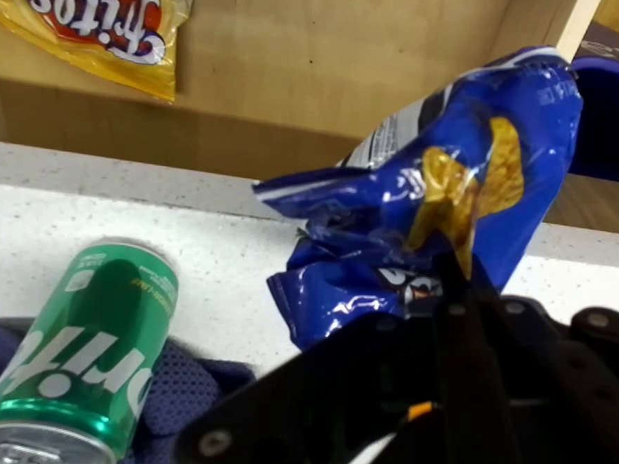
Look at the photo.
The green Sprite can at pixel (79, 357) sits 222 mm from the camera.
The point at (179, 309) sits 312 mm from the camera.
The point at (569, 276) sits 295 mm from the camera.
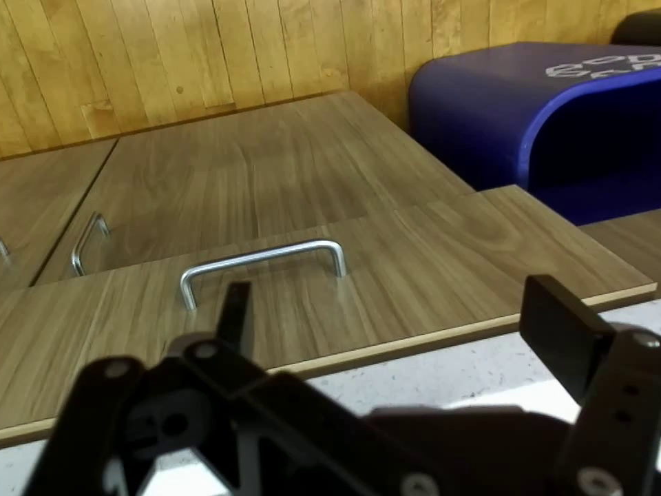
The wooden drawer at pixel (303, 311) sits 313 mm from the camera.
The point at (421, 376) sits 258 mm from the camera.
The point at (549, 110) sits 611 mm from the camera.
